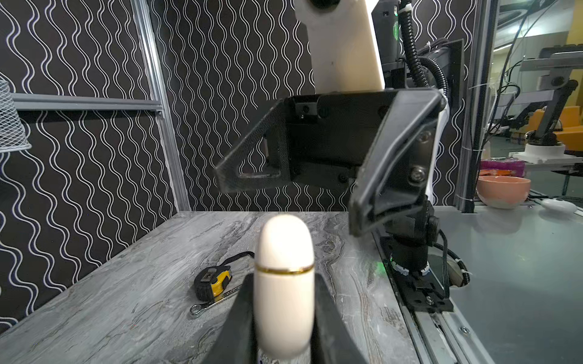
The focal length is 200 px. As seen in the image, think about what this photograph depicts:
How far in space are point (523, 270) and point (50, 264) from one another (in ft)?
3.336

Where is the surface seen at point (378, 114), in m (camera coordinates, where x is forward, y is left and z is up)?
(0.124, -0.056, 0.032)

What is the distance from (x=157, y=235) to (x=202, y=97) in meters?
0.475

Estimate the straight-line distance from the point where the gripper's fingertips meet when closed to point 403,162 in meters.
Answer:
0.088

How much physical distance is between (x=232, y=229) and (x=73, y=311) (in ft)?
1.188

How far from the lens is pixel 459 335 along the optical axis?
0.984 ft

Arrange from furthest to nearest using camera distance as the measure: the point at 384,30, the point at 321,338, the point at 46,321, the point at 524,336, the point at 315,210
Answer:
the point at 315,210 → the point at 46,321 → the point at 524,336 → the point at 384,30 → the point at 321,338

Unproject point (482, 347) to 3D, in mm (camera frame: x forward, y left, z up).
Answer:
(283, -272, -230)

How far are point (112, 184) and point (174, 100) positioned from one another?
13.77 inches

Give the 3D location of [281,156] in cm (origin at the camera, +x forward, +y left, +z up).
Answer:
(16.4, 0.4, 1.1)

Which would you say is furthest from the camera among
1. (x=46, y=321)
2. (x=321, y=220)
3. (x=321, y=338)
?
(x=321, y=220)

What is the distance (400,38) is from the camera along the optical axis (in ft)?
0.648

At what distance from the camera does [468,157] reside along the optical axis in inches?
23.25

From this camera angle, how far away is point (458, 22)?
0.541 m

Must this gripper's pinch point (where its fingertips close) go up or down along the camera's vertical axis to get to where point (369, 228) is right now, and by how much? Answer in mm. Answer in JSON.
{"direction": "up", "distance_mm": 29}

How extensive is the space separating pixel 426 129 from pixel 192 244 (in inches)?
25.28

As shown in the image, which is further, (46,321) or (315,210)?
(315,210)

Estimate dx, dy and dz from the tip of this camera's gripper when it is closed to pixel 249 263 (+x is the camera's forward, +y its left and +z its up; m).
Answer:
(0.400, 0.089, -0.161)

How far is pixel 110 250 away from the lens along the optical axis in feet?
1.970

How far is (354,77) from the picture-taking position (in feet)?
0.450

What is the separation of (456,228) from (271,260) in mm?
680

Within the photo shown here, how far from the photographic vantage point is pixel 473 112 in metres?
0.564

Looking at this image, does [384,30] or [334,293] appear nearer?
[384,30]

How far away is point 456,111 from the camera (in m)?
0.597

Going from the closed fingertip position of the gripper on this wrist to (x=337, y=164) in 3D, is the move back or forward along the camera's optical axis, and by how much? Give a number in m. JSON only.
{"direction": "forward", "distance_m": 0.060}

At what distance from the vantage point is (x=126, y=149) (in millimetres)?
669

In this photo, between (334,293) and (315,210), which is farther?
(315,210)
